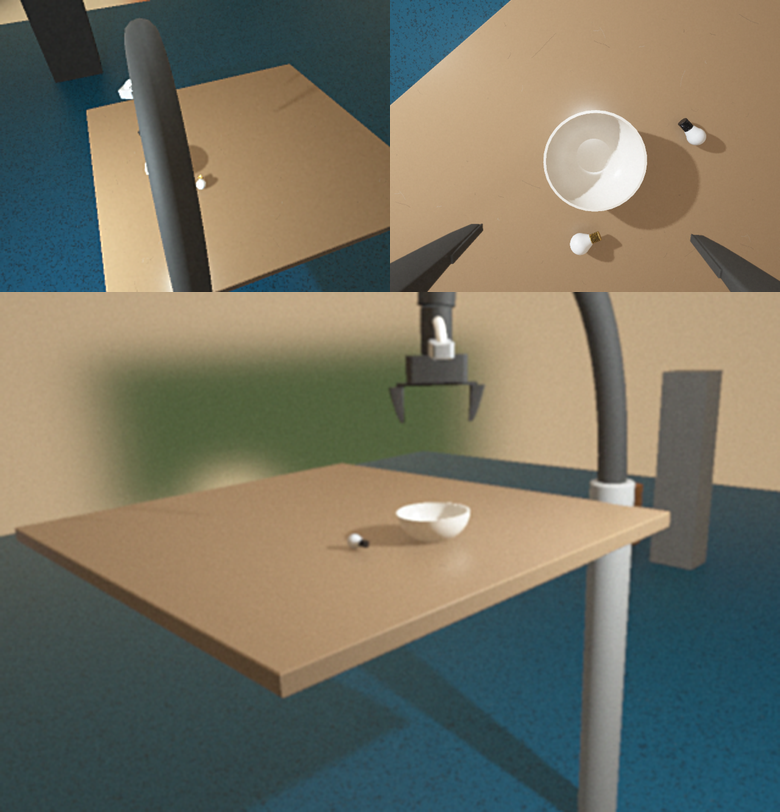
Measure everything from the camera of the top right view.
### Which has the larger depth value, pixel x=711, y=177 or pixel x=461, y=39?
pixel x=461, y=39

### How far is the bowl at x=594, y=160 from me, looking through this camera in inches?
11.9

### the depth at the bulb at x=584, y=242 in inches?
11.7

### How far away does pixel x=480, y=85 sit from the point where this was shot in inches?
11.5

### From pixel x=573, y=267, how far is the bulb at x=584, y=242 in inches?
2.6

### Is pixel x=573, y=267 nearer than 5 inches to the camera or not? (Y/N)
N

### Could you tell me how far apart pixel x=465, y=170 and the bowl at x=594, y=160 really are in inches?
7.4

